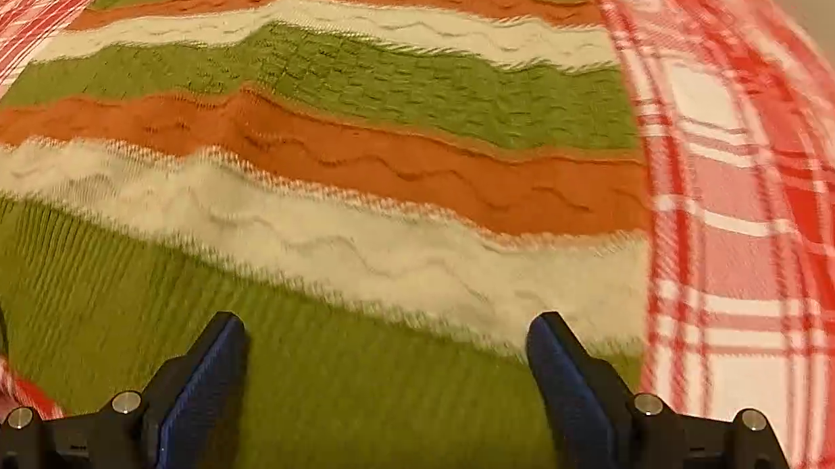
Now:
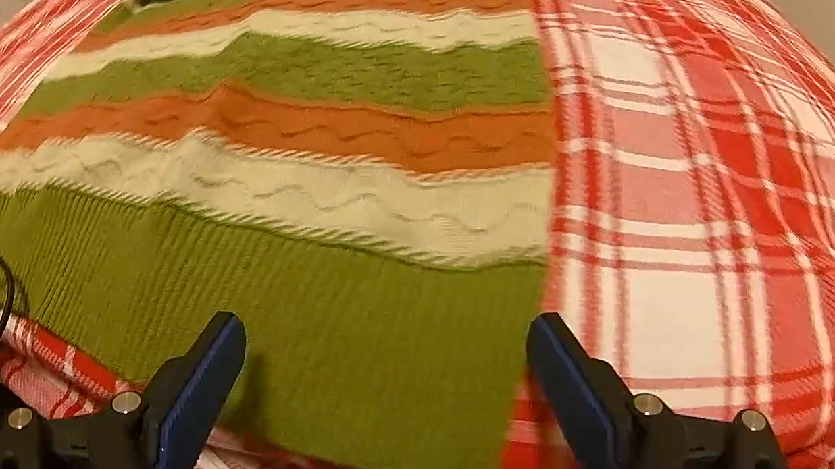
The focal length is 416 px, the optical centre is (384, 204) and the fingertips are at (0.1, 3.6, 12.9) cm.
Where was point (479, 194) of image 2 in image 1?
[570, 268]
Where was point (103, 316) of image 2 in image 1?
[97, 378]
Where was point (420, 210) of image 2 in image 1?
[500, 285]
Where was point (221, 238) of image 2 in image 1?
[245, 300]
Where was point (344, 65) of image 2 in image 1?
[396, 75]
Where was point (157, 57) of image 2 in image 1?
[159, 43]
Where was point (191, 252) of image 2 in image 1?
[206, 315]
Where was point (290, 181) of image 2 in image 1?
[334, 230]
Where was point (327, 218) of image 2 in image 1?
[386, 288]
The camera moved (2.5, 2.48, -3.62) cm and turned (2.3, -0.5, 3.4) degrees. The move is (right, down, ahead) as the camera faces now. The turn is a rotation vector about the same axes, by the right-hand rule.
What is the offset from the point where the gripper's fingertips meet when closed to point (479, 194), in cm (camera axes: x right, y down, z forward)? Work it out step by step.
Same point in image 1: (570, 268)
Lens distortion: too large to triangulate
Depth by eye ≈ 15.5 cm
Right of the camera = (x − centre x) × depth / focal length = (479 − 384) × 15.5 / 416 = 3.5 cm
Down from the camera = (y − centre y) × depth / focal length = (194 − 204) × 15.5 / 416 = -0.4 cm
Offset = (right, down, depth) − fingertips = (3.5, -0.4, 15.5) − (0.1, 3.6, 12.9) = (3.4, -4.0, 2.6) cm
Would the fingertips close on that exact spot? no
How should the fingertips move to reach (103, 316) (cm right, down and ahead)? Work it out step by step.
Same point in image 1: (97, 378)
Lens distortion: too large to triangulate
Depth by eye ≈ 14.6 cm
Right of the camera ≈ -12.2 cm
Down from the camera ≈ 4.9 cm
Offset = (right, down, depth) − fingertips = (-12.2, 4.9, 14.6) − (0.1, 3.6, 12.9) = (-12.3, 1.3, 1.7) cm
Would the fingertips close on that exact spot? no
